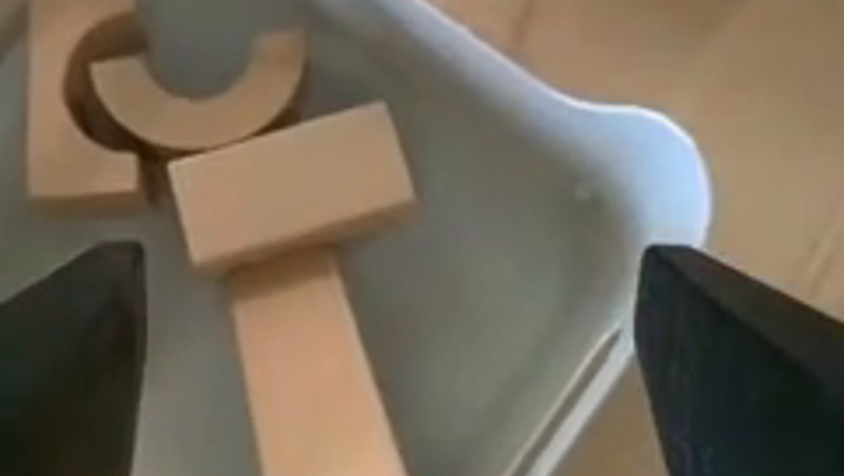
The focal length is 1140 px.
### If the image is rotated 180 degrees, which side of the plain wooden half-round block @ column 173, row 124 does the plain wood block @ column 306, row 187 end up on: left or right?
left

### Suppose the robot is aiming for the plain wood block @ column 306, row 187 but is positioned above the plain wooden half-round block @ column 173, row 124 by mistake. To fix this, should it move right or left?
right

